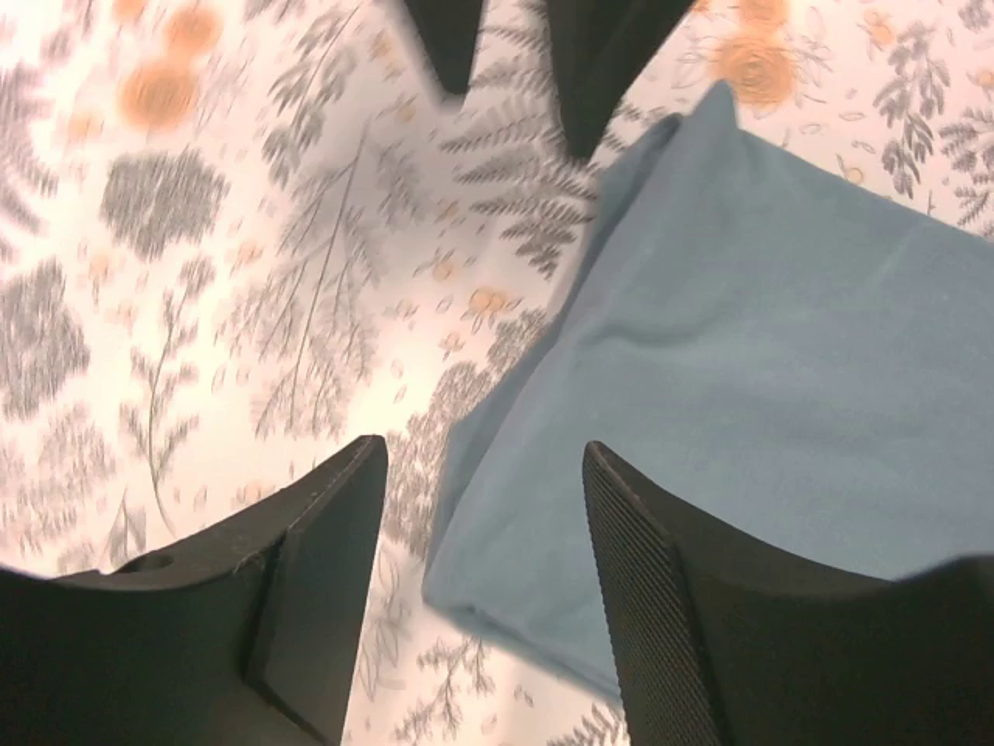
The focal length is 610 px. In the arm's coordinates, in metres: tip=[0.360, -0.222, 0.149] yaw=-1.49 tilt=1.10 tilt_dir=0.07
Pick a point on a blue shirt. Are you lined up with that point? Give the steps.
Blue shirt: at (777, 342)
Going straight down, the gripper lands at: (480, 476)
Gap right in the picture ≈ 0.134 m
Gap up in the picture ≈ 0.061 m
Picture right, in the arm's axes = (cos(yaw), sin(yaw)) = (cos(-1.49), sin(-1.49)) = (0.081, -0.997)
Picture up, in the arm's axes = (-sin(yaw), cos(yaw)) = (0.997, 0.081)
Move = gap right × picture right + gap up × picture up = 0.134 × (0.081, -0.997) + 0.061 × (0.997, 0.081) = (0.072, -0.129) m
Goal = tip + move = (0.360, -0.222) + (0.072, -0.129) = (0.432, -0.351) m
Length of the move = √(0.072² + (-0.129)²) = 0.148 m
Lined up (within 0.02 m)? 0.148 ≥ 0.02, so no
